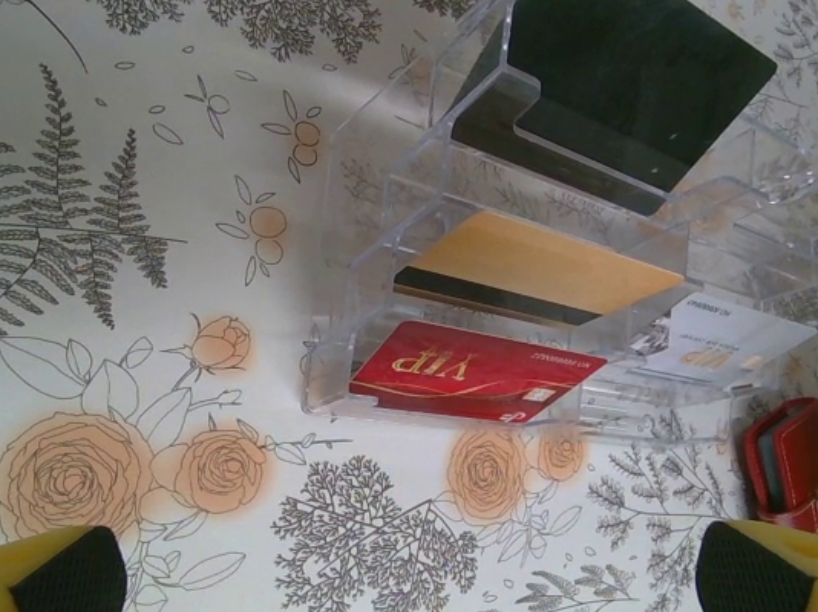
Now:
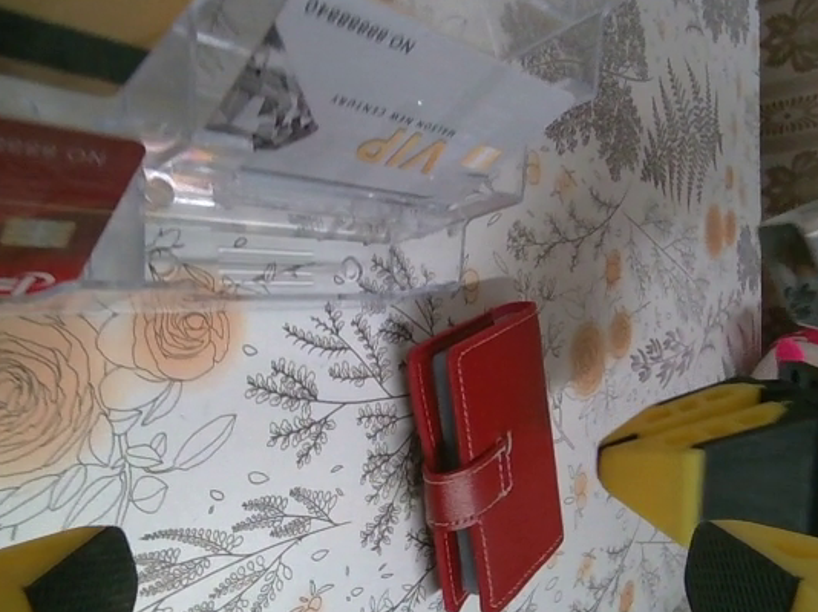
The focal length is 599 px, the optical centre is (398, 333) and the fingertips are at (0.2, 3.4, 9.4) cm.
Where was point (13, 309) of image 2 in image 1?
[494, 429]
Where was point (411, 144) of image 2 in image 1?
[712, 354]
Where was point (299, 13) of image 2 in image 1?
[684, 304]
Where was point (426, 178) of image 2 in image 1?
[714, 371]
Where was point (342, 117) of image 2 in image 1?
[682, 343]
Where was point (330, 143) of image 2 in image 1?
[669, 354]
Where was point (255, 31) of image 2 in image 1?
[662, 310]
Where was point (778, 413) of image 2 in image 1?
out of view
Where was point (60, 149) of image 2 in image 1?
[572, 360]
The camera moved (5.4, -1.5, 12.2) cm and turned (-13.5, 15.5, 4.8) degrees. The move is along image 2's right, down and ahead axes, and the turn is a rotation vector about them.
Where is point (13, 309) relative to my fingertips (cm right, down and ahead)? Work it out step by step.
Match in image 1: (494, 429)
Lens distortion: small
Corrected for the turn = (494, 429) rotated by (13.5, -15.5, -4.8) degrees = (332, 285)
Parallax in x = 332 - 13 = 319 px
Pixels from centre = 332 - 398 = -66 px
Depth = (focal length · move right - pixels from centre · move ahead) / parallax = (599 · 5.4 - (-66) · 12.2) / 319 = (3234.6 - (-805.2)) / 319 = 4039.8 / 319 = 12.7 cm
Right of the camera = (x - centre x) · depth / focal length = (13 - 398) · 12.7 / 599 = -8.2 cm
Down from the camera = (y - centre y) · depth / focal length = (309 - 333) · 12.7 / 599 = -0.5 cm
From the fingertips = (right, down, depth) - fingertips = (-8.2, -0.5, 12.7) - (0.2, 3.4, 9.4) = (-8.4, -3.9, 3.3) cm
Between the fingers? no
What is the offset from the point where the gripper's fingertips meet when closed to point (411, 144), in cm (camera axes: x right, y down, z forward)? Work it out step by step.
Match in image 1: (712, 354)
Lens distortion: small
Corrected for the turn = (712, 354) rotated by (13.5, -15.5, -4.8) degrees = (526, 197)
Parallax in x = 526 - 411 = 115 px
Pixels from centre = 526 - 398 = 128 px
Depth = (focal length · move right - pixels from centre · move ahead) / parallax = (599 · 5.4 - 128 · 12.2) / 115 = (3234.6 - 1561.6) / 115 = 1673 / 115 = 14.5 cm
Right of the camera = (x - centre x) · depth / focal length = (411 - 398) · 14.5 / 599 = 0.3 cm
Down from the camera = (y - centre y) · depth / focal length = (144 - 333) · 14.5 / 599 = -4.6 cm
From the fingertips = (right, down, depth) - fingertips = (0.3, -4.6, 14.5) - (0.2, 3.4, 9.4) = (0.1, -8.0, 5.1) cm
Between the fingers? no
